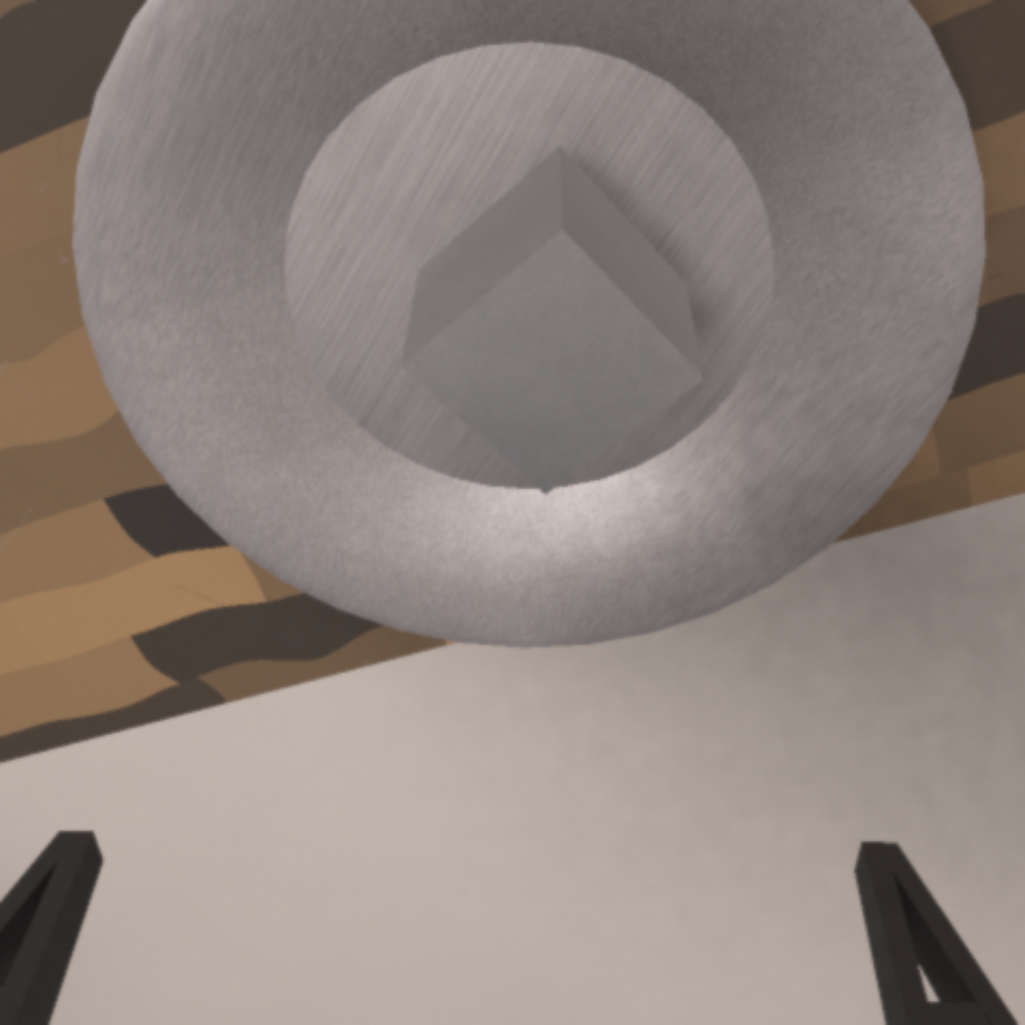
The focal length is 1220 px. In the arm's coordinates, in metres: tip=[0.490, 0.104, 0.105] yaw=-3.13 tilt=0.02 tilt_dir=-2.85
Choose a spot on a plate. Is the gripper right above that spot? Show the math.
Plate: pixel (404, 133)
Spot straight below the gripper: (501, 337)
Gap right in the picture ≈ -0.020 m
Gap up in the picture ≈ 0.024 m
Picture right, in the arm's axes = (cos(yaw), sin(yaw)) = (cos(-3.13), sin(-3.13)) = (-1.000, -0.012)
Picture up, in the arm's axes = (-sin(yaw), cos(yaw)) = (0.012, -1.000)
Move = gap right × picture right + gap up × picture up = -0.020 × (-1.000, -0.012) + 0.024 × (0.012, -1.000) = (0.020, -0.024) m
New position = tip + move = (0.490, 0.104) + (0.020, -0.024) = (0.510, 0.080) m
Length of the move = √(0.020² + (-0.024)²) = 0.031 m
Lined up (within 0.02 m)? 0.031 ≥ 0.02, so no
